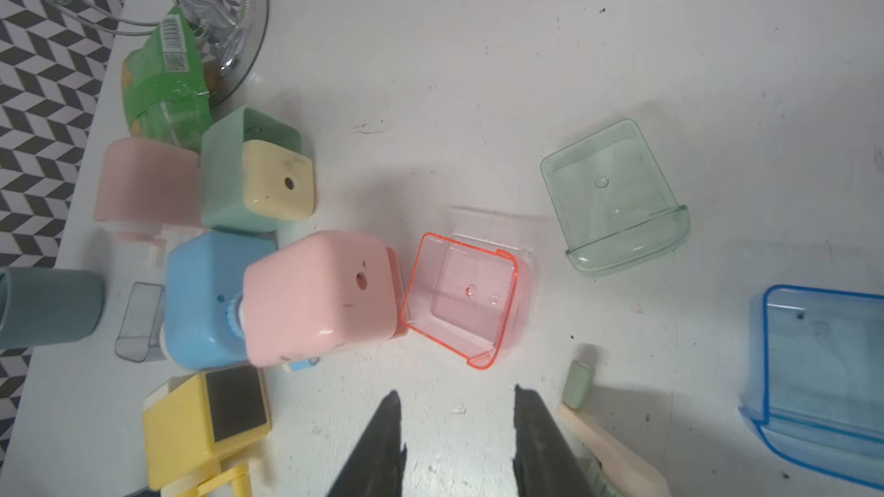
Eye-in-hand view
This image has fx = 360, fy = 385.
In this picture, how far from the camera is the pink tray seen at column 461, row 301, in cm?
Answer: That's 21.5 cm.
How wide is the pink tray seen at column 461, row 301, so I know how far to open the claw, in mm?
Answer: About 71 mm across.
